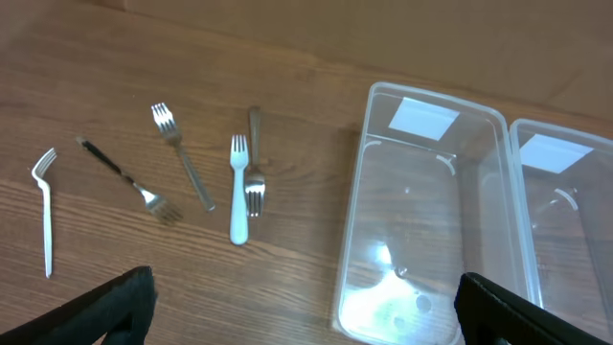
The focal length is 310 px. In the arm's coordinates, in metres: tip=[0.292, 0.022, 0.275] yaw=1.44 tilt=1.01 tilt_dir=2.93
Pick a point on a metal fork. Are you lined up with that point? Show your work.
Metal fork: at (163, 115)
Spot straight below the gripper: (272, 339)
Offset right in the image ≈ -0.178 m
Offset up in the image ≈ 0.288 m
Image right, in the arm's axes = (cos(yaw), sin(yaw)) = (cos(1.44), sin(1.44)) = (0.130, 0.991)
Image up, in the arm's axes = (-sin(yaw), cos(yaw)) = (-0.991, 0.130)
Move = offset right × image right + offset up × image up = -0.178 × (0.130, 0.991) + 0.288 × (-0.991, 0.130) = (-0.309, -0.139) m
Target = tip + move = (0.292, 0.022) + (-0.309, -0.139) = (-0.017, -0.117) m
Distance to move = √((-0.309)² + (-0.139)²) = 0.339 m
Lined up (within 0.02 m)? 0.339 ≥ 0.02, so no
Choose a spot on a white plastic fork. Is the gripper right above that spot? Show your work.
White plastic fork: at (239, 151)
Spot straight below the gripper: (272, 339)
Offset right in the image ≈ -0.062 m
Offset up in the image ≈ 0.238 m
Image right, in the arm's axes = (cos(yaw), sin(yaw)) = (cos(1.44), sin(1.44)) = (0.130, 0.991)
Image up, in the arm's axes = (-sin(yaw), cos(yaw)) = (-0.991, 0.130)
Move = offset right × image right + offset up × image up = -0.062 × (0.130, 0.991) + 0.238 × (-0.991, 0.130) = (-0.244, -0.031) m
Target = tip + move = (0.292, 0.022) + (-0.244, -0.031) = (0.048, -0.009) m
Distance to move = √((-0.244)² + (-0.031)²) = 0.246 m
Lined up (within 0.02 m)? 0.246 ≥ 0.02, so no
